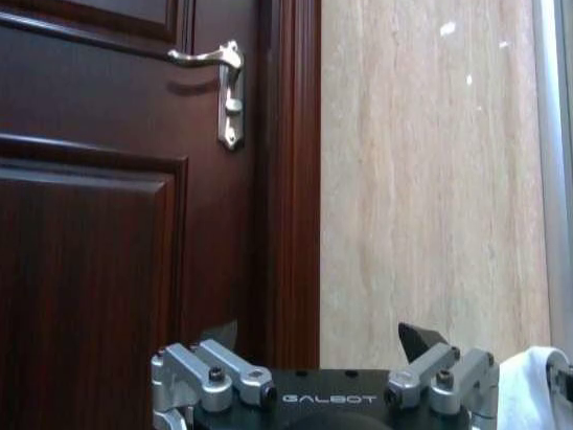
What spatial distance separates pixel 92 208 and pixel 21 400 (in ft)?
0.669

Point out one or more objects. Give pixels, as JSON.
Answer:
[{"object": "towel", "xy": [522, 408]}]

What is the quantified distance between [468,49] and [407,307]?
38.3 centimetres

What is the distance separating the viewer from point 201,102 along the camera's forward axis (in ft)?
1.866

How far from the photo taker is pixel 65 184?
0.503 m

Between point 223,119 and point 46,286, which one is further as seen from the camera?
point 223,119

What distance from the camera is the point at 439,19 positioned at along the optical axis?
0.615 meters

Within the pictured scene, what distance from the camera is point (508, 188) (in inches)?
24.17

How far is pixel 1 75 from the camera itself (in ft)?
1.629

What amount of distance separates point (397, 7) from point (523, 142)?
1.022ft

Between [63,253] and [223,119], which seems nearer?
[63,253]

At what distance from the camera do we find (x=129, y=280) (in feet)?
1.681

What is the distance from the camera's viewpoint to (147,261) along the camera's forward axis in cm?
52.2

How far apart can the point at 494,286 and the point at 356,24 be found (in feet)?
1.352

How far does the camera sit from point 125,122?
21.01 inches

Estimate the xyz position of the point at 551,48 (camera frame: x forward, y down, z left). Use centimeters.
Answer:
(64.4, -24.3, -51.7)

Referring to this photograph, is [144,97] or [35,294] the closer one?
[35,294]

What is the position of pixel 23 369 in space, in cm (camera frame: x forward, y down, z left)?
(46.8, 15.2, 34.4)
